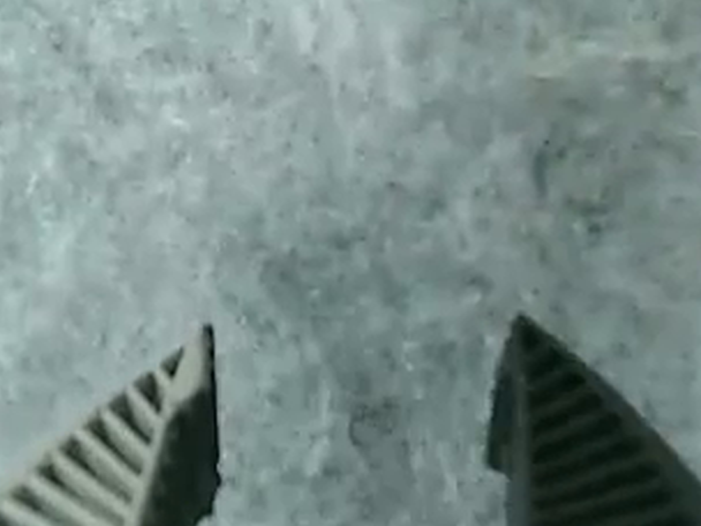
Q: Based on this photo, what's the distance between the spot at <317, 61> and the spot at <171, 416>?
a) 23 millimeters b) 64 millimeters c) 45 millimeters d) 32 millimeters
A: b
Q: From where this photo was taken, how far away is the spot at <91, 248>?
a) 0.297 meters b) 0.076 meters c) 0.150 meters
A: c
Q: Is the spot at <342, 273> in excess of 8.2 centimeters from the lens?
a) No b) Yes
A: b
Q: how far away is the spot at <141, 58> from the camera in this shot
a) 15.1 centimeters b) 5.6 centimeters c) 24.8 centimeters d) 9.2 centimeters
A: a
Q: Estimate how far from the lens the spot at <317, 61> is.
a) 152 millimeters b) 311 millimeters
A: a
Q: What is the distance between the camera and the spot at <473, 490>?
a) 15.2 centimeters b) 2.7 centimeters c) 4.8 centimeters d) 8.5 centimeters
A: a
